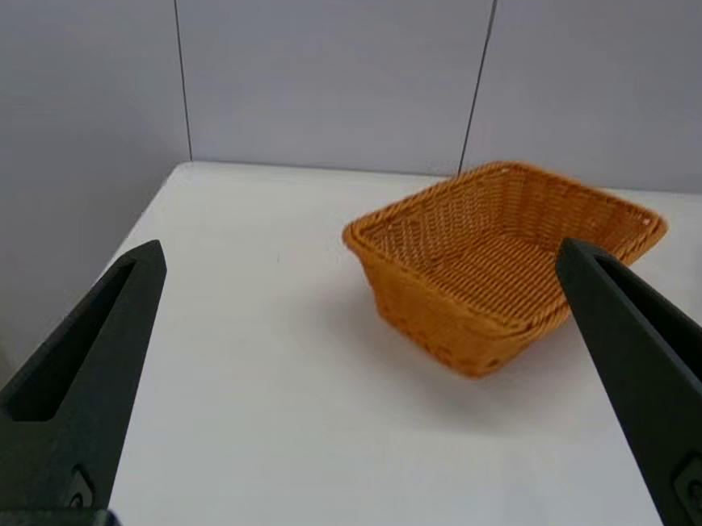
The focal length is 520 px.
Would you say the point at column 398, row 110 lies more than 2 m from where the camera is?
no
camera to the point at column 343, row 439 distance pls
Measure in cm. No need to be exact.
approx. 38 cm
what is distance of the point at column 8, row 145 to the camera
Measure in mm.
approx. 750 mm
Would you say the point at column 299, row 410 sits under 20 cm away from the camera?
no
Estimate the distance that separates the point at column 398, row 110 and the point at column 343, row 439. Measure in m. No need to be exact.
approx. 0.49 m
